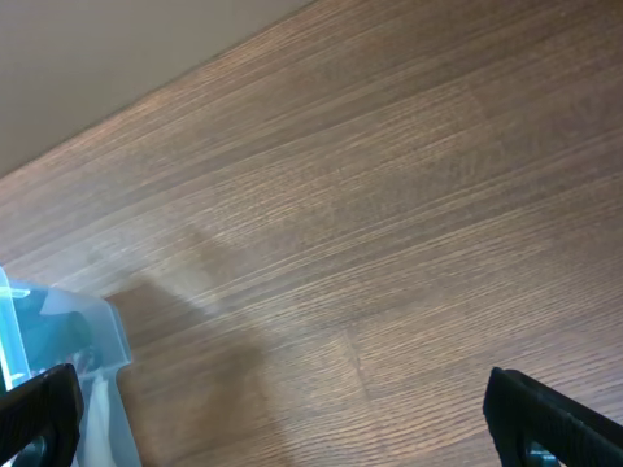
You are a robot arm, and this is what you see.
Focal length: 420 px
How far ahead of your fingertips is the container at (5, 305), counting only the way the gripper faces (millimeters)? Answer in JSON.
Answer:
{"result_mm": 79}
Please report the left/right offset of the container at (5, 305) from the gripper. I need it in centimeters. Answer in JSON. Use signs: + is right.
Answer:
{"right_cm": -12.6}
